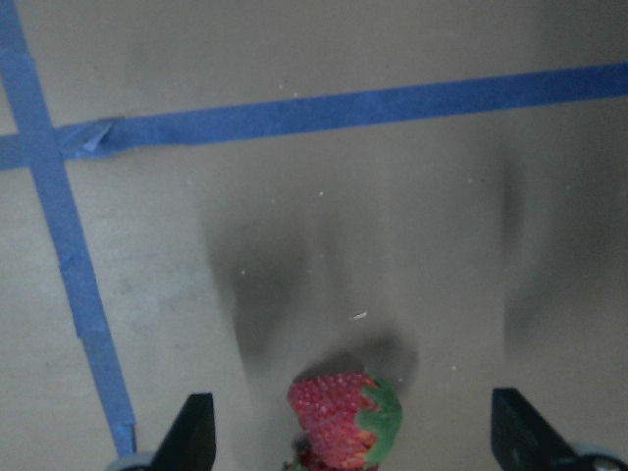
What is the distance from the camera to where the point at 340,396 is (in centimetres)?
14.6

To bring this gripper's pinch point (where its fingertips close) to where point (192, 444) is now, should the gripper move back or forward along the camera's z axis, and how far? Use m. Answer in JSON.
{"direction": "back", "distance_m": 0.039}

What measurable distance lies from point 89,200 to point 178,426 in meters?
0.07

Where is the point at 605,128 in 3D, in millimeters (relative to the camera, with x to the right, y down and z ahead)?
(93, -35, 145)

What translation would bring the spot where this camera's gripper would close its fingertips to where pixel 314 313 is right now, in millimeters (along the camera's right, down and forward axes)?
(-13, -31, -1)

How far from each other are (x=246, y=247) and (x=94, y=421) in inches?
3.49

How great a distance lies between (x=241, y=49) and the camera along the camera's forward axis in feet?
0.42

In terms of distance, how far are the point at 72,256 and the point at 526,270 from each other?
153 millimetres

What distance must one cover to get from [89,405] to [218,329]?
0.06 m

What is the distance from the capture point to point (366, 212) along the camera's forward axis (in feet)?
0.49

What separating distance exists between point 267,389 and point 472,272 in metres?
0.09

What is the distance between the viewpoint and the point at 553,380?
6.97 inches

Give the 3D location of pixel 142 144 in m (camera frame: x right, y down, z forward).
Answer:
(-0.051, -0.027, 0.136)

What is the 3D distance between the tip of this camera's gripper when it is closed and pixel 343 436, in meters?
0.02

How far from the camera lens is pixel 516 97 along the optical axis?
0.14 meters

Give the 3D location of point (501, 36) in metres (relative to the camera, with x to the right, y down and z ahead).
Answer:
(0.055, -0.059, 0.133)

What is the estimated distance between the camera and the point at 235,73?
131 millimetres

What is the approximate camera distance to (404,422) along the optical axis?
0.586 feet

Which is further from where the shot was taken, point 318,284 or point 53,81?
point 318,284

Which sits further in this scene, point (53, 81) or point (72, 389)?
point (72, 389)

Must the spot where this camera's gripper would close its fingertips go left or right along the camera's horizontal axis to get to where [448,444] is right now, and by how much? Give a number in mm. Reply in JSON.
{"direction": "right", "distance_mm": 42}

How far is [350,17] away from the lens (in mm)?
128

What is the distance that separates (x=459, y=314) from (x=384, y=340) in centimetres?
2.9

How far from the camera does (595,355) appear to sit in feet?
0.57

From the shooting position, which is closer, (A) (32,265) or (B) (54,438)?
(A) (32,265)
